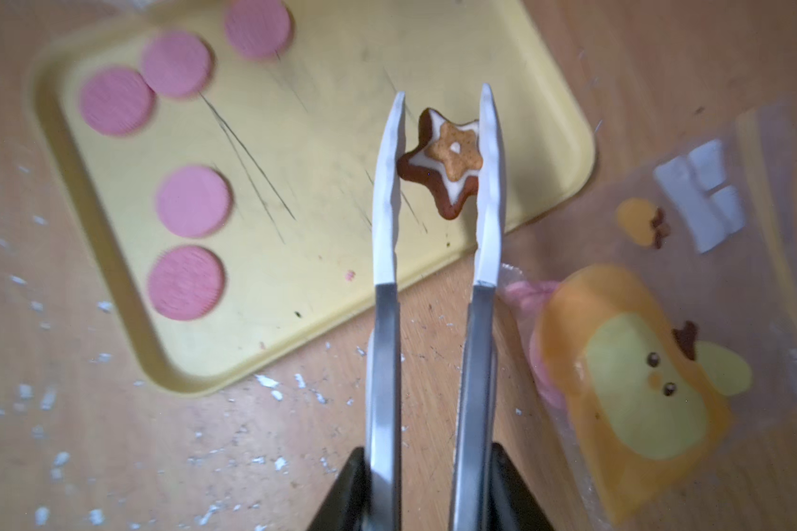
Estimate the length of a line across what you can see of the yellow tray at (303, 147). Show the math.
Real size: about 31.7 cm
Edges: (85, 238), (539, 32)
Size in pixels = sqrt((539 - 85)^2 + (238 - 32)^2) = 499 px
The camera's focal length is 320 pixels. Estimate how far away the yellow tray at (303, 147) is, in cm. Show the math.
Depth = focal length * real size / size in pixels = 320 * 31.7 / 499 = 20.3 cm
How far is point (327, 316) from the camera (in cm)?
19.9
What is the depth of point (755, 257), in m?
0.219
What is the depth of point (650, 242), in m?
0.196
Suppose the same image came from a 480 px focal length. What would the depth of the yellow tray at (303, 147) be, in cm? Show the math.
Depth = focal length * real size / size in pixels = 480 * 31.7 / 499 = 30.5 cm
